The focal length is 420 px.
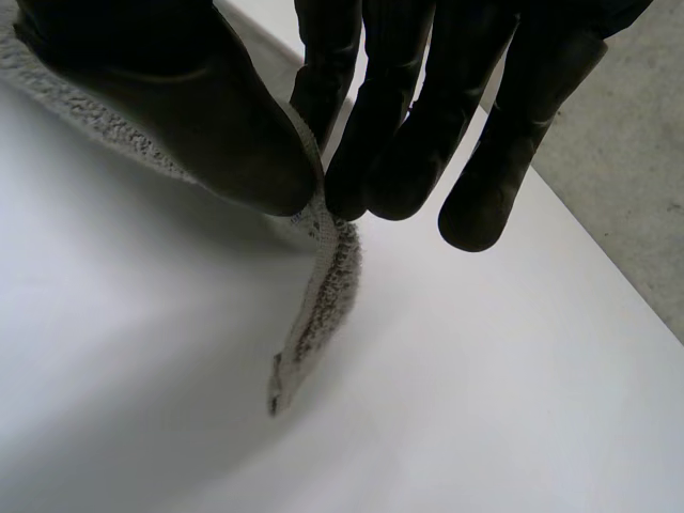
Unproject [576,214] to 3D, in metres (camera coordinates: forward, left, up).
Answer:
(0.644, -0.367, 0.060)

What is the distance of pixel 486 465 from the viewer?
0.957 feet

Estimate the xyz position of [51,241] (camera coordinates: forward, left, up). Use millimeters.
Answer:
(223, 153, 6)

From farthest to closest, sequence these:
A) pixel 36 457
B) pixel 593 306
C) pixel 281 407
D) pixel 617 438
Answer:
pixel 593 306 > pixel 617 438 > pixel 281 407 > pixel 36 457

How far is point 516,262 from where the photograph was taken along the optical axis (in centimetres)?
46.2

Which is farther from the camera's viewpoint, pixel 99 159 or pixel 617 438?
pixel 617 438

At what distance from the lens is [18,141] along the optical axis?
0.806 feet

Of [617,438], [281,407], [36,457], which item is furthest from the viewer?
[617,438]

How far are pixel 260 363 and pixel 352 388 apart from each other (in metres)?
0.06

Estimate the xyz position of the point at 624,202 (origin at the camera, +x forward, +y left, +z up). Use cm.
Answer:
(59.7, -41.0, 7.2)

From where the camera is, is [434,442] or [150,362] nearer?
[150,362]

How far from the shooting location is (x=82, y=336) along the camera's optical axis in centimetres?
20.8

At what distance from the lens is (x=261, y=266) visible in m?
0.28

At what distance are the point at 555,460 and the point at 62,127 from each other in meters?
0.43

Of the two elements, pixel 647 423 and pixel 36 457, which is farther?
pixel 647 423

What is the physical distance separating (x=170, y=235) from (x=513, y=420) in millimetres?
286

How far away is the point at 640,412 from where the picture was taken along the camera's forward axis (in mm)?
436

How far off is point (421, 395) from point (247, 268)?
150 millimetres

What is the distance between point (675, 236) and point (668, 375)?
189 millimetres

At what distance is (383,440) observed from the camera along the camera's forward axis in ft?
0.86

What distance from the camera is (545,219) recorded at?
57.3 cm

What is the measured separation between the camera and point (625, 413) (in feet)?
1.38

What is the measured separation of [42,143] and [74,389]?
0.502 ft
